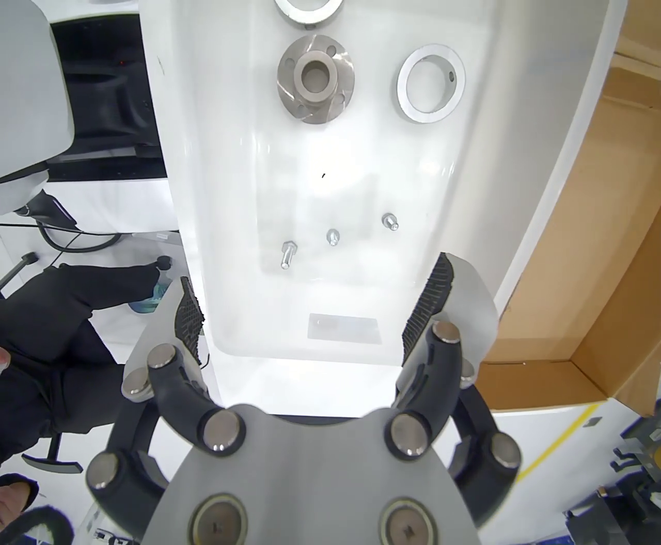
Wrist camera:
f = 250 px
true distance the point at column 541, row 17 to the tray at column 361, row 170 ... 6.5 inches
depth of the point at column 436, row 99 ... 7.2 inches
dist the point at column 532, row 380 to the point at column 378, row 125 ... 13.9 inches
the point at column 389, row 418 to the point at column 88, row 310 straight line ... 35.6 inches
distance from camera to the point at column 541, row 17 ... 5.7 inches
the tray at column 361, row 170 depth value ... 8.3 inches
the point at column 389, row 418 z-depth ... 2.4 inches
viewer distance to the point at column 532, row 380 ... 11.4 inches
